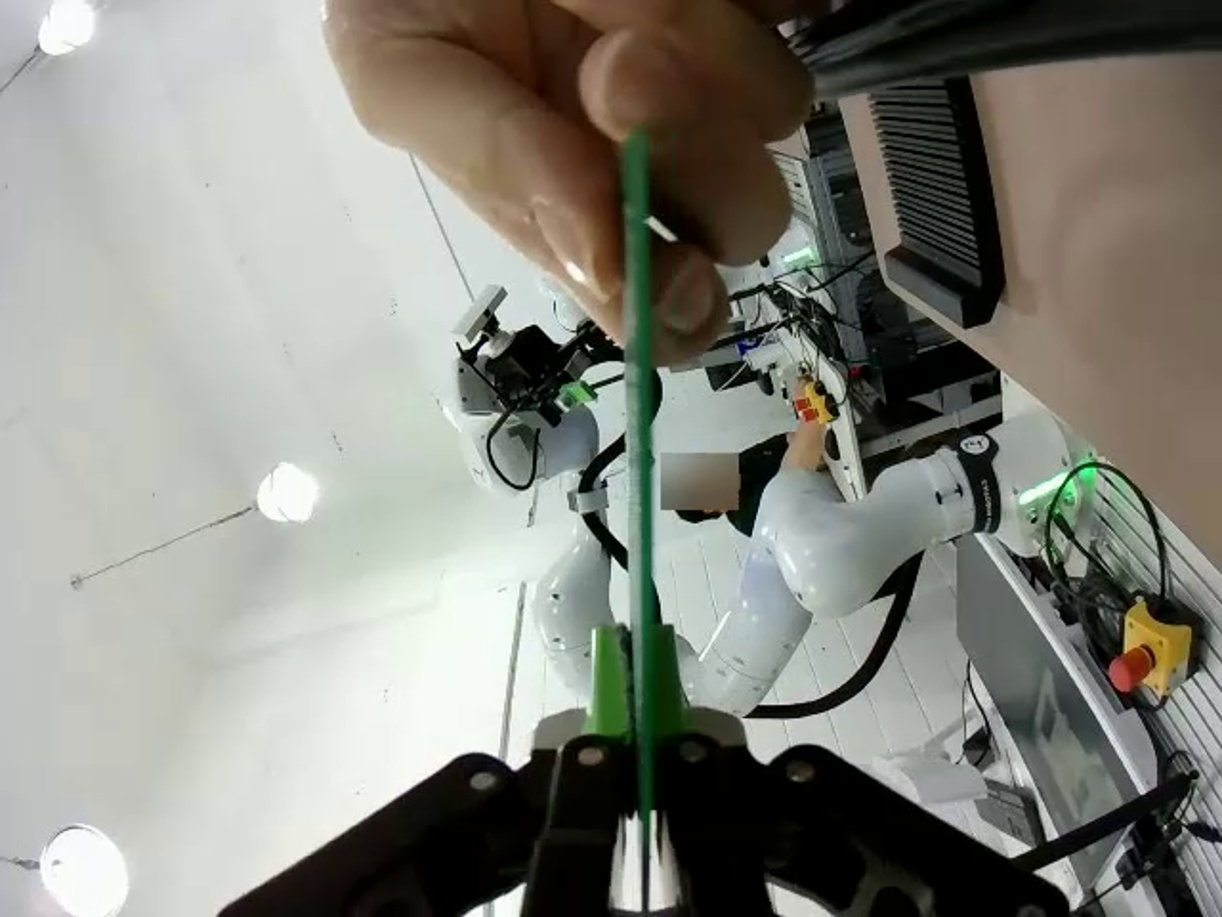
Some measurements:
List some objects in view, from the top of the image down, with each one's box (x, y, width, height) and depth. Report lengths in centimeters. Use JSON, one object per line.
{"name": "round ceiling lamp", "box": [256, 462, 65, 61], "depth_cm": 343.9}
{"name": "black monitor", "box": [957, 537, 183, 351], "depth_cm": 73.1}

